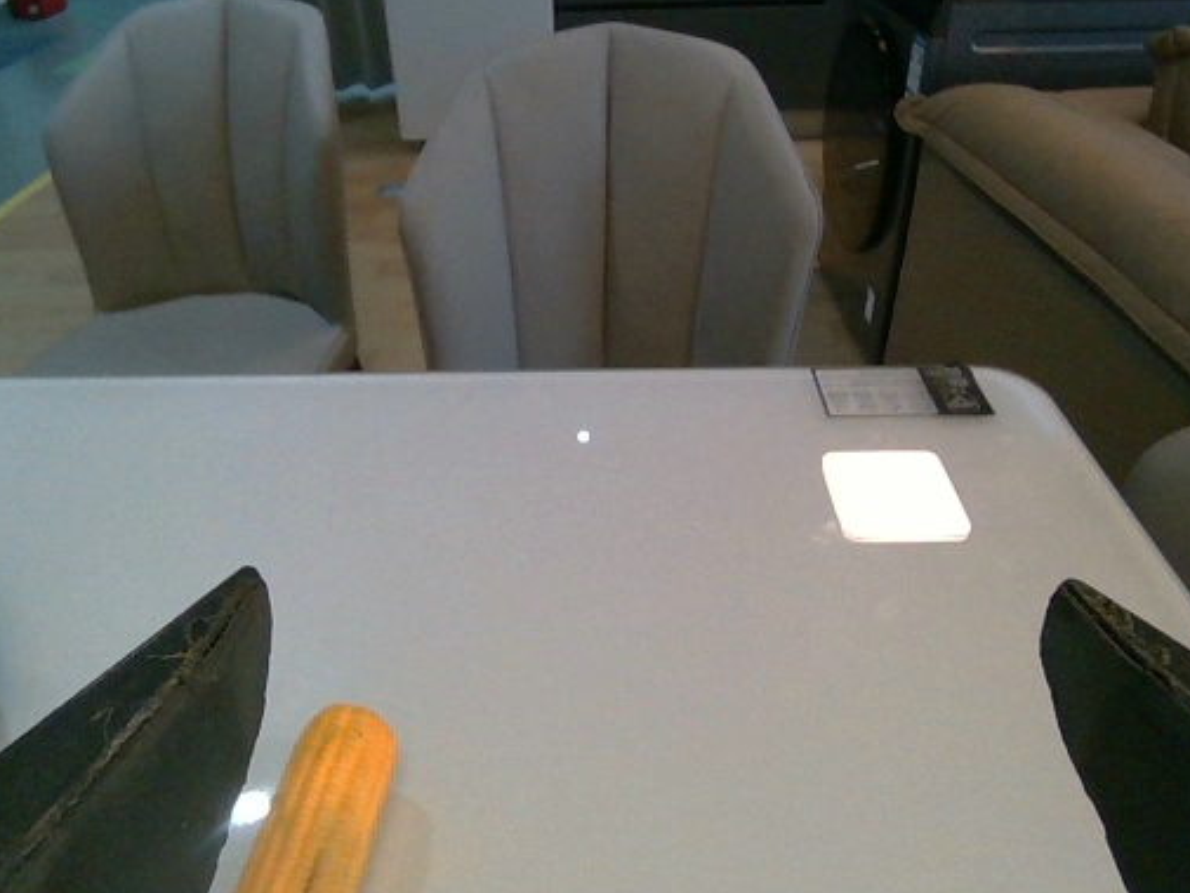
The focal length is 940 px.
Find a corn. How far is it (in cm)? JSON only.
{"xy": [307, 835], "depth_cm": 40.0}
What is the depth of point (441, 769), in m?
0.476
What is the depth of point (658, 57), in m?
1.046
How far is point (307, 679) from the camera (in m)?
0.527
